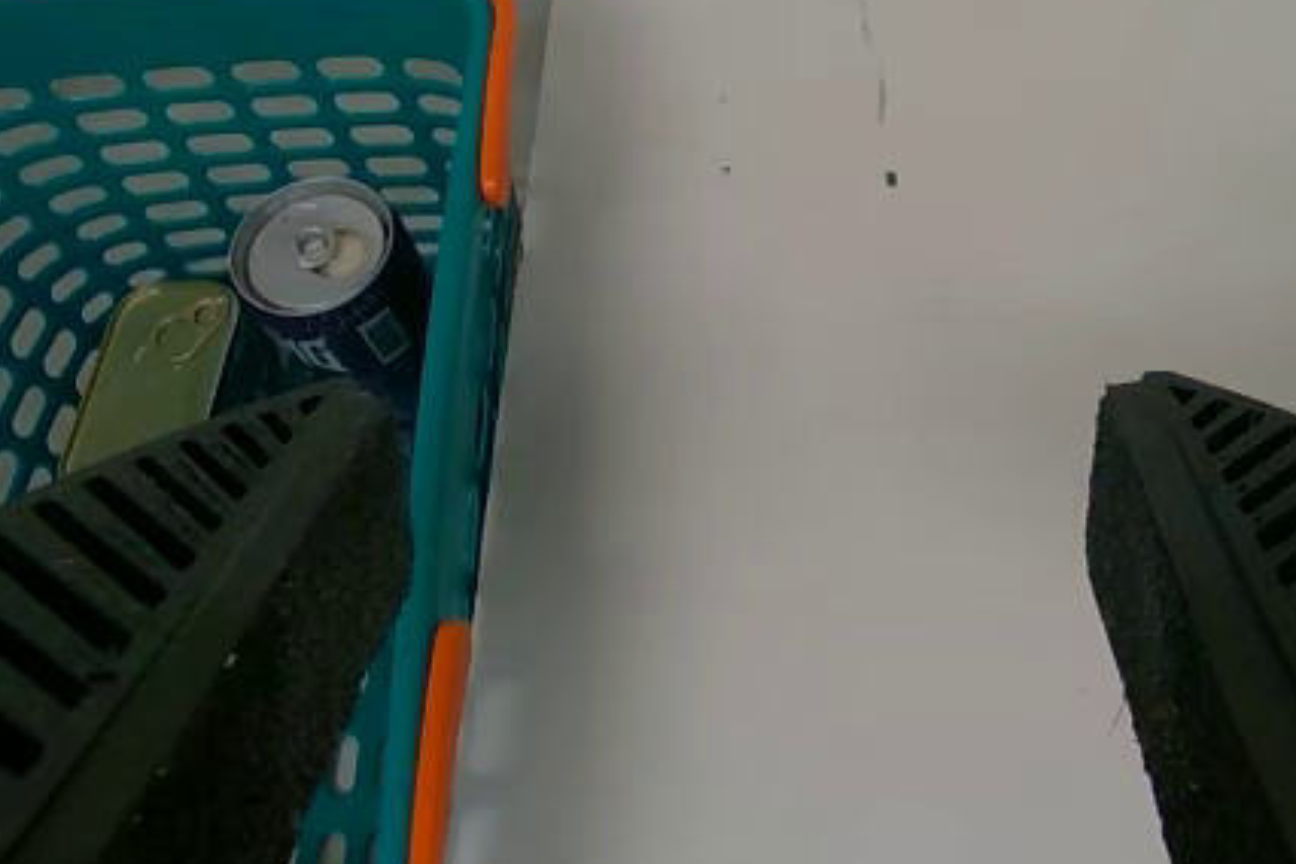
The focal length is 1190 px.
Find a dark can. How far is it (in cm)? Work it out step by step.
Location: (330, 269)
Edge pixels: (282, 352), (416, 252)
Apparent size = sqrt((416 - 282)^2 + (352 - 252)^2) = 167 px
True size ≈ 5.4 cm
Distance = focal length * true size / apparent size = 1190 * 5.4 / 167 = 38.5 cm
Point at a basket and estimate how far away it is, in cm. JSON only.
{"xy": [74, 126], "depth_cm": 46.9}
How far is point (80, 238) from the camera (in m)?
0.509
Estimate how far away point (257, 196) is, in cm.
51.1
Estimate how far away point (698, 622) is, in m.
0.344
